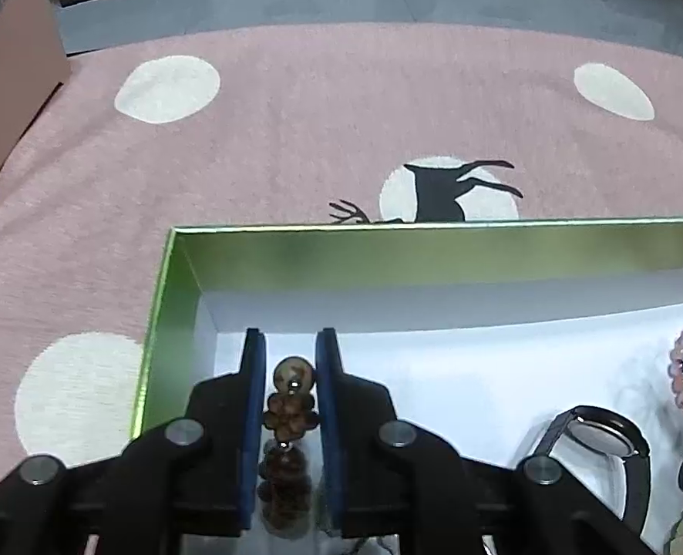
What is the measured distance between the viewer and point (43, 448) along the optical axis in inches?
6.31

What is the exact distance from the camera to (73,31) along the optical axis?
3.606 feet

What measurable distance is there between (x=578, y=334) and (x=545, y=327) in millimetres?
18

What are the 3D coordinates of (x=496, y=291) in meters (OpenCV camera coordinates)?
(0.057, 0.006, 0.168)

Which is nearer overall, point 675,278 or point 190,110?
point 675,278

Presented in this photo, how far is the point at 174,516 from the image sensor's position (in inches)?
2.60

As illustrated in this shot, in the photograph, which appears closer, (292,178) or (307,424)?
(307,424)

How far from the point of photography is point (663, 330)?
198 millimetres

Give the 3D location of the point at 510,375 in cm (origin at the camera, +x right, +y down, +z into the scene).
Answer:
(7.1, 4.2, 18.7)

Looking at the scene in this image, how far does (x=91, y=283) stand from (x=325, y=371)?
14.9cm

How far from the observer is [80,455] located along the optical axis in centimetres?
16.2

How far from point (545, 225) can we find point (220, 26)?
3.997ft

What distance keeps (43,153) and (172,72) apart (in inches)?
4.09

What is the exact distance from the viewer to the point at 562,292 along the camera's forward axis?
17.4 centimetres

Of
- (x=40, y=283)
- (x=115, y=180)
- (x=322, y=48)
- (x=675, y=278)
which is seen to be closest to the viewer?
(x=675, y=278)

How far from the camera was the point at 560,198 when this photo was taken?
24.2cm

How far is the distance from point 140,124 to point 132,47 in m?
0.096

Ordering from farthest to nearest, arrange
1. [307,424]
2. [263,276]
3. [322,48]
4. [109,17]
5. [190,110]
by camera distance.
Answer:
[109,17]
[322,48]
[190,110]
[263,276]
[307,424]

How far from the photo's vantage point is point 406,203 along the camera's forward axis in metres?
0.235

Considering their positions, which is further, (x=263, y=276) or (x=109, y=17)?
(x=109, y=17)

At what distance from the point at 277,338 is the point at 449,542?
0.449ft

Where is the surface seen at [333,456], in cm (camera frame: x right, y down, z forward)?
(-0.1, 3.3, 8.2)

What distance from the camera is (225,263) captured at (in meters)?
0.144
